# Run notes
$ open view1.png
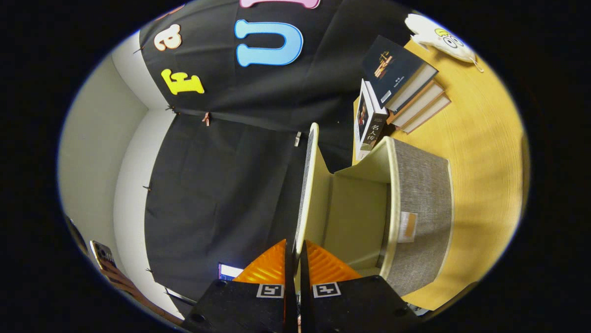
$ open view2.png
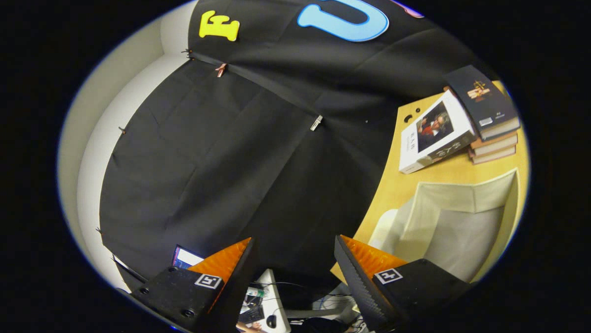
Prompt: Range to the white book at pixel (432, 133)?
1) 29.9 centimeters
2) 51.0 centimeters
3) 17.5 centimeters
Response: 1

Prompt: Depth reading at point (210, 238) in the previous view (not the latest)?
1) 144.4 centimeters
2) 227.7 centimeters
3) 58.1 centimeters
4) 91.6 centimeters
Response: 4

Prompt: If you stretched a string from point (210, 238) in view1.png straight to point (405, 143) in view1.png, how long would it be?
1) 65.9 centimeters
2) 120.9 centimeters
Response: 2

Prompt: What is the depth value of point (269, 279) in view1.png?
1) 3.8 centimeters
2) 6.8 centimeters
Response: 2

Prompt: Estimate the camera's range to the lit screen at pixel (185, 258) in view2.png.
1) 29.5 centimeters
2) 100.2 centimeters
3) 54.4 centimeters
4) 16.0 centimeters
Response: 3

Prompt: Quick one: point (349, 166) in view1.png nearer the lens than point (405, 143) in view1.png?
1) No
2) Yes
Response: 1

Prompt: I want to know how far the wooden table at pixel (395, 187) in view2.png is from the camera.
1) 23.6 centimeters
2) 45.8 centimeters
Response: 2

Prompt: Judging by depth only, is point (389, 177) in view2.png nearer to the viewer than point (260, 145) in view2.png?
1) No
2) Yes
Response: 2

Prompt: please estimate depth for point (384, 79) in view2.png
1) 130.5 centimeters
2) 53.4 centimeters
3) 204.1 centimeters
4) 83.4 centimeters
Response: 2

